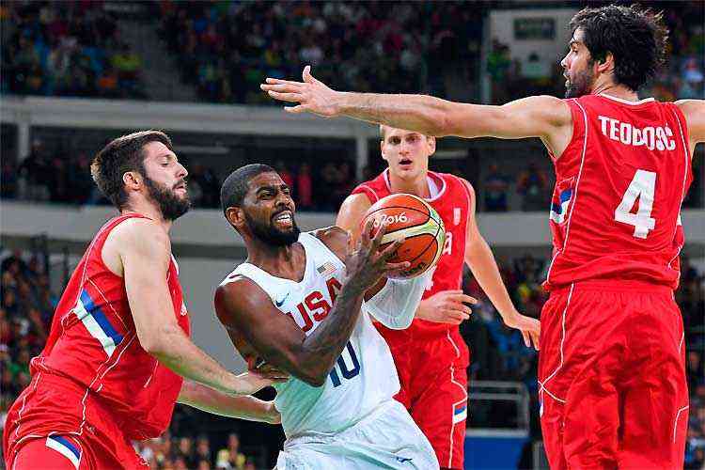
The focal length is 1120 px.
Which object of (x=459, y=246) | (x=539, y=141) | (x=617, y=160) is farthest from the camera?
(x=539, y=141)

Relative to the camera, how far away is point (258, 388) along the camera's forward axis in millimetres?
5359

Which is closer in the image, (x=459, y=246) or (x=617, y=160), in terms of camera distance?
(x=617, y=160)

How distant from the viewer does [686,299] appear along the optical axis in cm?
2011

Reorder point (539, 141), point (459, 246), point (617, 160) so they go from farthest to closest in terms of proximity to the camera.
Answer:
point (539, 141) → point (459, 246) → point (617, 160)

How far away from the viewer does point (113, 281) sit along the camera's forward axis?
5.40 m

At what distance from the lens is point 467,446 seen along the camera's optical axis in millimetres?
17828

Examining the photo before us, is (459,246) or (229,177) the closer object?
(229,177)

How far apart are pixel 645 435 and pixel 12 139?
68.4 feet

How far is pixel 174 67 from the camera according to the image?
25.4m

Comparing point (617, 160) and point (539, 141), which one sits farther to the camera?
point (539, 141)

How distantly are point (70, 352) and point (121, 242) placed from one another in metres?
0.58

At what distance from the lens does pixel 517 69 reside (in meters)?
25.2

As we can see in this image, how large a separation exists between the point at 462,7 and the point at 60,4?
30.8 ft

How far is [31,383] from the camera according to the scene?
5.47 meters

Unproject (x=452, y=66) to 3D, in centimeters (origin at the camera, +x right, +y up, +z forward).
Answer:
(231, 389, 2578)

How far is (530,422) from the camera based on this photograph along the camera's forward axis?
17750 mm

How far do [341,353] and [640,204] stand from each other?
158 centimetres

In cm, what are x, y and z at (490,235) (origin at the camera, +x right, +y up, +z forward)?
(286, -1, 2319)

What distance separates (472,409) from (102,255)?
534 inches

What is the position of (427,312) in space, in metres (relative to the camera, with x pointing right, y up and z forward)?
(0.44, -0.46, 6.63)

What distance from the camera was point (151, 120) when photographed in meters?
23.8

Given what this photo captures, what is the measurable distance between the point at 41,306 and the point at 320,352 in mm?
15193
